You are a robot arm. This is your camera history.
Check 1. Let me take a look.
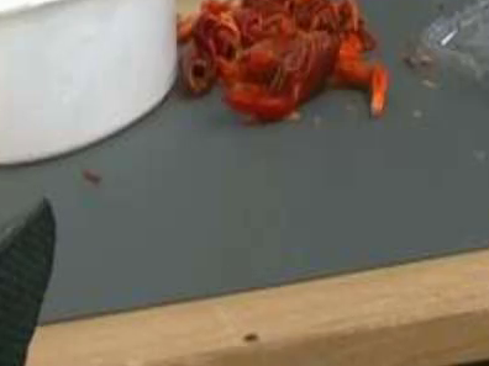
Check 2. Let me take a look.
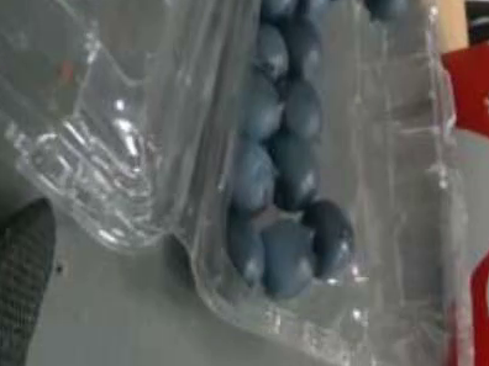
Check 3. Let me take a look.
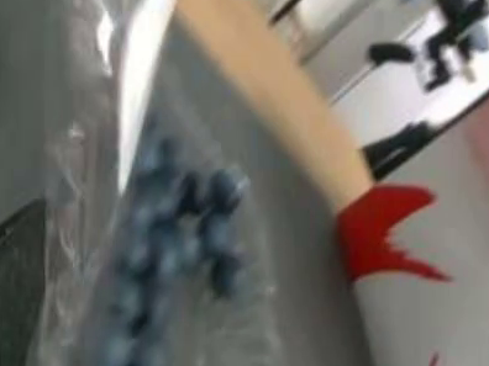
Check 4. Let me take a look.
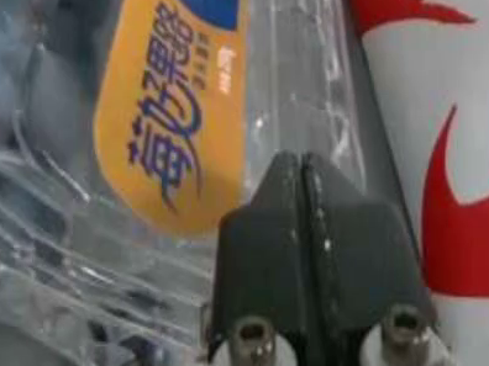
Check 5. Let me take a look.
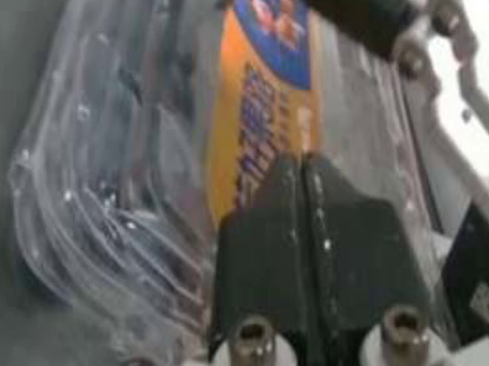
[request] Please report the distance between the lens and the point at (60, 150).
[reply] 0.141m
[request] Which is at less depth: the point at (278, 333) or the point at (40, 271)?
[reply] the point at (278, 333)
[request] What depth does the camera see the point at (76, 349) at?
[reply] 0.130m
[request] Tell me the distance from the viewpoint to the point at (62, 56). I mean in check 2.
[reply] 0.135m
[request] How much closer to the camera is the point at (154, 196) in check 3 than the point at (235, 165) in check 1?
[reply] 0.114m
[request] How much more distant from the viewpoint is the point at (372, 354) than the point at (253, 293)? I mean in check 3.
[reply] 0.148m
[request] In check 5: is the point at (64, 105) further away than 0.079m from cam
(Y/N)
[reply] Y
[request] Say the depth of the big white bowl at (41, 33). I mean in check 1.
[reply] 0.377m
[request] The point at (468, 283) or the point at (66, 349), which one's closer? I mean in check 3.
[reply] the point at (66, 349)
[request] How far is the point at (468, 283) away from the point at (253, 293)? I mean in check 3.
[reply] 0.194m
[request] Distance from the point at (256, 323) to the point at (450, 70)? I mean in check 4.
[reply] 0.347m
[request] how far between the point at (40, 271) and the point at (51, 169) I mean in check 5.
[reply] 0.019m
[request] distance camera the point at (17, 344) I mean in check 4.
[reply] 0.131m
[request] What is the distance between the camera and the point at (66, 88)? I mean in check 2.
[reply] 0.133m
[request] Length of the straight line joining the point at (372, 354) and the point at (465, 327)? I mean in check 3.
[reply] 0.089m
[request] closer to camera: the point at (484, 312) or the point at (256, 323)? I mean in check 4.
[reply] the point at (256, 323)
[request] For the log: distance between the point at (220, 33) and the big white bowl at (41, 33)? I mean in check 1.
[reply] 0.161m
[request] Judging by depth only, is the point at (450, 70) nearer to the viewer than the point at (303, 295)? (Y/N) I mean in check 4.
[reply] N
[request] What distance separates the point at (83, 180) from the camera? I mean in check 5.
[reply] 0.141m
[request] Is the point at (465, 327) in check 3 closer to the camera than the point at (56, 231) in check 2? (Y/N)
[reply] N
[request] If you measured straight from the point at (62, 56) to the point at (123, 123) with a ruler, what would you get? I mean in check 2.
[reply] 0.018m
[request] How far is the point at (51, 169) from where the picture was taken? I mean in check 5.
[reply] 0.137m
